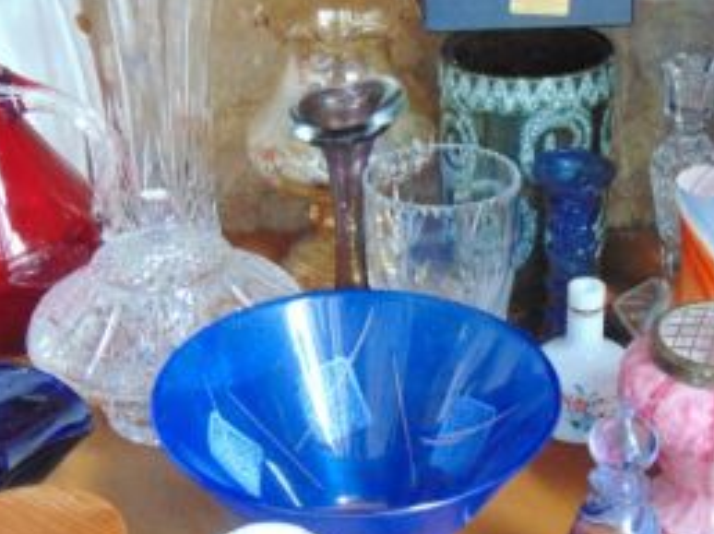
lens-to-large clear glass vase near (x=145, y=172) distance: 1.34 m
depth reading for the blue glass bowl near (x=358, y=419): 1.26 m
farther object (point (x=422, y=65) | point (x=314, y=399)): Point (x=422, y=65)
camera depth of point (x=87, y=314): 1.30 m
